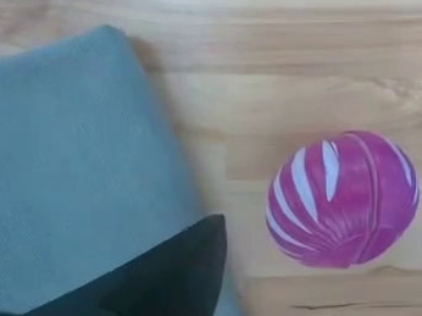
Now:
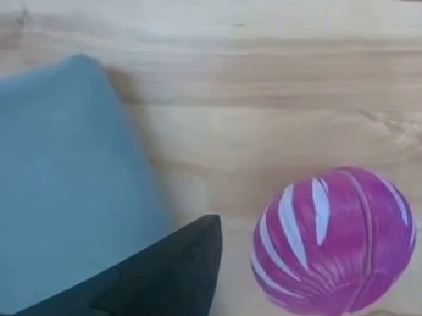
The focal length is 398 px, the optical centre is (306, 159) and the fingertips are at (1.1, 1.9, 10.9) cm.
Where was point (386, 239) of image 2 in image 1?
[391, 198]
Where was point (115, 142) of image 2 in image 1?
[140, 107]
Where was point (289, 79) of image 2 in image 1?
[302, 48]
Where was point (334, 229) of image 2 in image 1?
[343, 188]
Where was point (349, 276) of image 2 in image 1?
[356, 230]
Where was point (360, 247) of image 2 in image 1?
[367, 204]
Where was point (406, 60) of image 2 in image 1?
[416, 29]
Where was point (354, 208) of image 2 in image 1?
[362, 169]
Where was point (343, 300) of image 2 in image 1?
[350, 252]
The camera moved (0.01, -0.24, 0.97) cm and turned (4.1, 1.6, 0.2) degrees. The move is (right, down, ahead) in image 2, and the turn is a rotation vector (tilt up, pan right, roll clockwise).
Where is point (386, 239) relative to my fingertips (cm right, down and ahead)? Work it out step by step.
Match in image 1: (391, 198)
Lens distortion: small
With the camera's turn undone = (391, 198) rotated by (-4.1, -1.6, -0.2) degrees = (380, 226)
Parallax in y = 226 - 239 = -13 px
Pixels from centre = 226 - 159 = 67 px
Depth = (focal length · move down - pixels from centre · move ahead) / parallax = (398 · (-0.24) - 67 · 0.97) / (-13) = (-95.52 - 64.99) / (-13) = -160.51 / (-13) = 12.3 cm
Right of the camera = (x - centre x) · depth / focal length = (386 - 306) · 12.3 / 398 = 2.5 cm
Down from the camera = (y - centre y) · depth / focal length = (239 - 159) · 12.3 / 398 = 2.5 cm
From the fingertips = (right, down, depth) - fingertips = (2.5, 2.5, 12.3) - (1.1, 1.9, 10.9) = (1.4, 0.6, 1.4) cm
Would closing now pinch that exact spot? maybe
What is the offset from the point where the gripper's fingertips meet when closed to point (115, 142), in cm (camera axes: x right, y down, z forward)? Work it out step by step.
Match in image 1: (140, 107)
Lens distortion: small
With the camera's turn undone = (140, 107) rotated by (-4.1, -1.6, -0.2) degrees = (128, 136)
Parallax in x = 128 - 115 = 13 px
Pixels from centre = 128 - 306 = -178 px
Depth = (focal length · move right - pixels from centre · move ahead) / parallax = (398 · 0.01 - (-178) · 0.97) / 13 = (3.98 - (-172.66)) / 13 = 176.64 / 13 = 13.6 cm
Right of the camera = (x - centre x) · depth / focal length = (115 - 306) · 13.6 / 398 = -6.5 cm
Down from the camera = (y - centre y) · depth / focal length = (142 - 159) · 13.6 / 398 = -0.6 cm
From the fingertips = (right, down, depth) - fingertips = (-6.5, -0.6, 13.6) - (1.1, 1.9, 10.9) = (-7.6, -2.5, 2.7) cm
Would closing now pinch that exact spot? no
